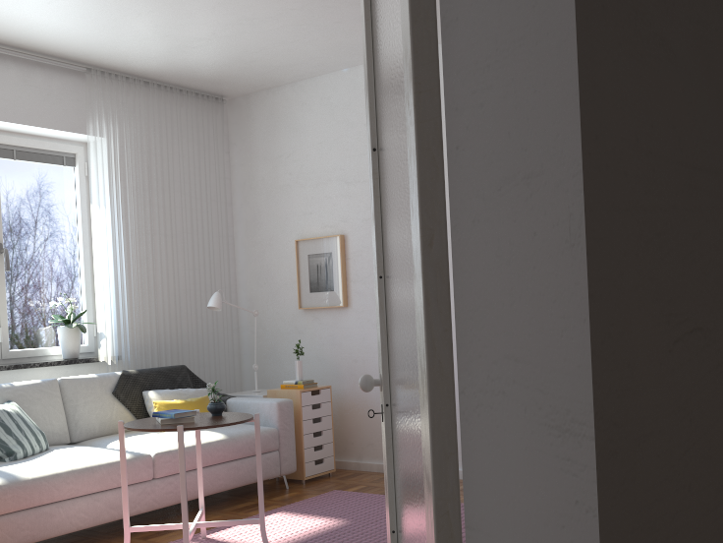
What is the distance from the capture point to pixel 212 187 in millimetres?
6786

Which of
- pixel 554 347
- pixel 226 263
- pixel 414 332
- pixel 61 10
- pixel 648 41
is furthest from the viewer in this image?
pixel 226 263

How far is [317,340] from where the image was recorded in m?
6.52

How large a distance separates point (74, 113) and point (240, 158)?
1477 mm

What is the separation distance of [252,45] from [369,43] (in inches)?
193

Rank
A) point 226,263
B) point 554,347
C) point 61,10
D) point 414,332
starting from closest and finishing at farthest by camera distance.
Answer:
point 554,347
point 414,332
point 61,10
point 226,263

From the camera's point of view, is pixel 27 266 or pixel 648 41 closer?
pixel 648 41

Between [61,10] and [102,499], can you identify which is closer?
[102,499]

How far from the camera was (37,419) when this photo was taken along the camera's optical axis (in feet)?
16.5

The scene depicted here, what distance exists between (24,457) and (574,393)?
4495 mm

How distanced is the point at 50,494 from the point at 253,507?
1.37m

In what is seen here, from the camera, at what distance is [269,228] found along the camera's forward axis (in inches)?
268

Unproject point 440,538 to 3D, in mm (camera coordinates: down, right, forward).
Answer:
(192, 57, 618)

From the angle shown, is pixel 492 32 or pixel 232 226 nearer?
pixel 492 32

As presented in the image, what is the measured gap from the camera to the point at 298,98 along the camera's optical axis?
262 inches

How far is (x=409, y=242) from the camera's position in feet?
2.51

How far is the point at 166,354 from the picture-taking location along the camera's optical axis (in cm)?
626

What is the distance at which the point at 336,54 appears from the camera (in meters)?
6.03

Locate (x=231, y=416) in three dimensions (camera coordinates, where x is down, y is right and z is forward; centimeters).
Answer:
(71, -64, 422)

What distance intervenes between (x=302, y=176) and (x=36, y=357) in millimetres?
2313

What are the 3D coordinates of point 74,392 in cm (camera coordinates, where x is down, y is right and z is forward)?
(74, -177, 530)

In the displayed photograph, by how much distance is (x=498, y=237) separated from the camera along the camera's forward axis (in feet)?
1.99

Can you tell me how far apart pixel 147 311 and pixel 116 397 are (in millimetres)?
863
